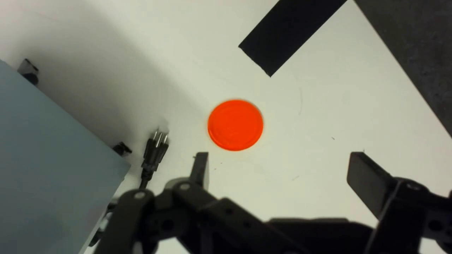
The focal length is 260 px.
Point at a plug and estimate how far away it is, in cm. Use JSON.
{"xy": [153, 157], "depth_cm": 31.1}
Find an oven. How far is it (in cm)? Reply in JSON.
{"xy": [53, 158], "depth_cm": 20.8}
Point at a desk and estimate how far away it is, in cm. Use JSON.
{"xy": [310, 119], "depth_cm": 31.2}
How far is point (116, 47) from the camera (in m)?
0.27
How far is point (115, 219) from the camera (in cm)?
9.5
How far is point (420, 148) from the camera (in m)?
0.33
